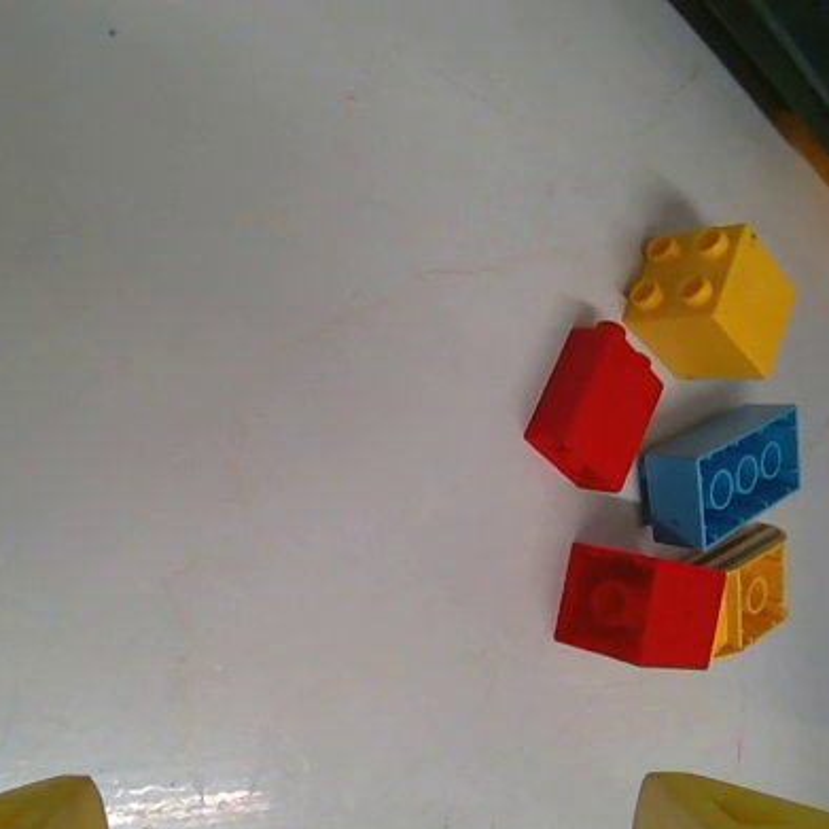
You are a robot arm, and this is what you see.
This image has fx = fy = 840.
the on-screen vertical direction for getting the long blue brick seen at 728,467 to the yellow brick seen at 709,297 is up
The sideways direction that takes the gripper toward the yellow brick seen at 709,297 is right.
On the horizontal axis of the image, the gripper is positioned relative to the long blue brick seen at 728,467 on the left.
